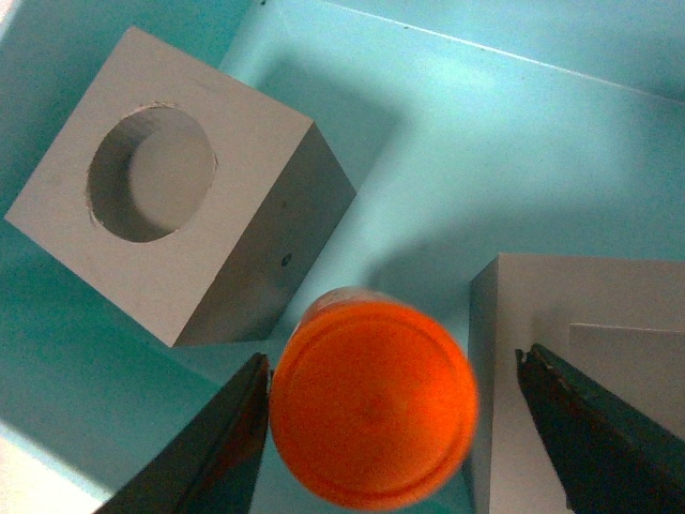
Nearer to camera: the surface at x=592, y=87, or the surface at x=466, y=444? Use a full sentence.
Comparing how far the surface at x=592, y=87 and the surface at x=466, y=444 are from the camera, the nearer is the surface at x=466, y=444.

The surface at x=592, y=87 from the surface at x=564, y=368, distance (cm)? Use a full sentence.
Measured point to point, the surface at x=592, y=87 and the surface at x=564, y=368 are 17.9 cm apart.

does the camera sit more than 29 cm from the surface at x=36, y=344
no

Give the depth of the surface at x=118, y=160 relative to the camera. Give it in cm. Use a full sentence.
The depth of the surface at x=118, y=160 is 16.4 cm.

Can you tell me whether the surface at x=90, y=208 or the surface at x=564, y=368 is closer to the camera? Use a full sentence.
Depth-wise, of the surface at x=90, y=208 and the surface at x=564, y=368, the nearer is the surface at x=564, y=368.

